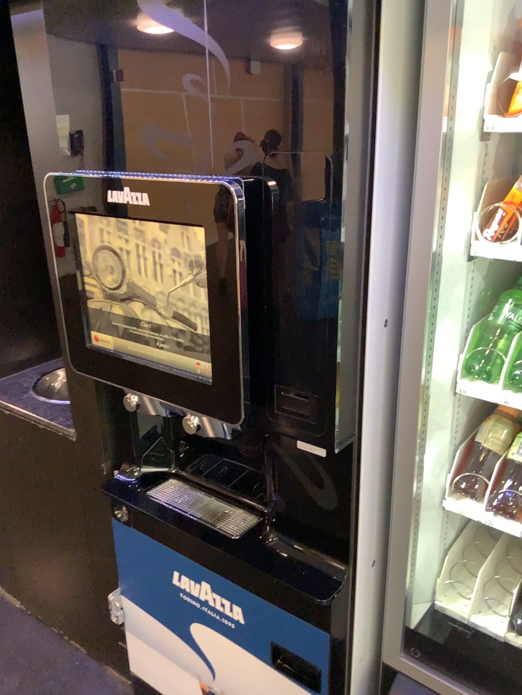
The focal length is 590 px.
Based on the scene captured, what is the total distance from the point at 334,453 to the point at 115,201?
23.3 inches

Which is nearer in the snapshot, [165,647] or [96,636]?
[165,647]

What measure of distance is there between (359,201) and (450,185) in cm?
22

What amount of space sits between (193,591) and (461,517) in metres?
0.63

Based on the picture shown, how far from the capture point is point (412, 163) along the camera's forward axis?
93cm

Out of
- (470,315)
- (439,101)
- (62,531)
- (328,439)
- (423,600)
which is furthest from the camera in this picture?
(62,531)

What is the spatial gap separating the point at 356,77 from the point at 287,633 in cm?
103

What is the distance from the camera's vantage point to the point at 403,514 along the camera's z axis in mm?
1130

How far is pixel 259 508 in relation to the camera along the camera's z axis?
1.28 meters

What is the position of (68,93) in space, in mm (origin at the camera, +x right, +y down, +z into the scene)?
(-371, -490, 1135)

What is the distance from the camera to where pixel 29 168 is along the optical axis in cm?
176

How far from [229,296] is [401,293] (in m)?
0.30

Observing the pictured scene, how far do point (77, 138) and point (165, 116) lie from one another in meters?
0.29

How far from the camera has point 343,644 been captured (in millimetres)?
1242

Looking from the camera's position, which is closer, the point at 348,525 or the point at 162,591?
the point at 348,525

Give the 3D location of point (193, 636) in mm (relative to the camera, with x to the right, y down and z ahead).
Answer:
(-160, 684, 1406)

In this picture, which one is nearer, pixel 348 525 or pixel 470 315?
pixel 348 525

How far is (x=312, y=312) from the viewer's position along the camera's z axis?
3.06 ft

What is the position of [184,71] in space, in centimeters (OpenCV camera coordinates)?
(-12, -43, 92)

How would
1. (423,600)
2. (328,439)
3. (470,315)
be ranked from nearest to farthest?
1. (328,439)
2. (470,315)
3. (423,600)

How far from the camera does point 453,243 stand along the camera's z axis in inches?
41.8

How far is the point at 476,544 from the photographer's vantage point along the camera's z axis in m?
1.48

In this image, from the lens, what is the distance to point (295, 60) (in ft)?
2.68
